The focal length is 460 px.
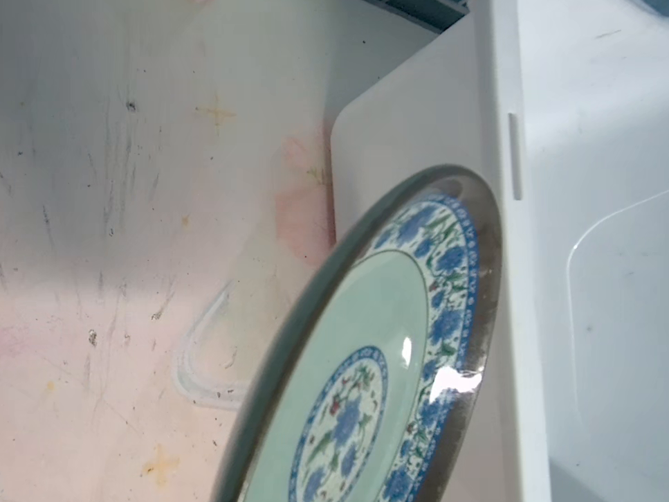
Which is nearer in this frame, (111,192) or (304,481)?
(304,481)

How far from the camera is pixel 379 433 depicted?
6.56 inches

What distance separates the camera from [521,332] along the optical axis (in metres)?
0.24

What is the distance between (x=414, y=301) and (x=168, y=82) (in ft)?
0.72

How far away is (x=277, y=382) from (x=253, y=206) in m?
0.25

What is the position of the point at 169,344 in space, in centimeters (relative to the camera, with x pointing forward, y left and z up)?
(26.8, 10.1, -5.4)

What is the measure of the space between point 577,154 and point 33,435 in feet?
1.65

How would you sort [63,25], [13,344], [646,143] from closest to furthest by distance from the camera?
[13,344], [63,25], [646,143]

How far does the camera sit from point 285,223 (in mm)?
344

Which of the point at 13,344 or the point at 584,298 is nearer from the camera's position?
the point at 13,344

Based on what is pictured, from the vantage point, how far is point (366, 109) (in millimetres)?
344

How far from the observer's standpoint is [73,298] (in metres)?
0.23

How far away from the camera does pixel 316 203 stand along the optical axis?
1.204 ft

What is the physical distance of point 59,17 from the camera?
249 mm

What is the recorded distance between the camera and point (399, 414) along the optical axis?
0.18 metres

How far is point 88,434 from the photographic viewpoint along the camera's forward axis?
226 mm

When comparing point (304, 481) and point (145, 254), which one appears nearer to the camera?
point (304, 481)

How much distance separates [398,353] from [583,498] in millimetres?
431

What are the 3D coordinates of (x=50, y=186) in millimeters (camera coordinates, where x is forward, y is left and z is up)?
(232, 156, 35)

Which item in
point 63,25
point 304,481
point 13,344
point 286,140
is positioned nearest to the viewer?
point 304,481

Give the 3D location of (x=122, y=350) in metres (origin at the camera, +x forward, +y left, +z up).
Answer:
(0.247, 0.123, -0.054)

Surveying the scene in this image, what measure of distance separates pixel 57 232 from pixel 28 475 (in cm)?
12.4

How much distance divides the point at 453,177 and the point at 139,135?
20.6 cm
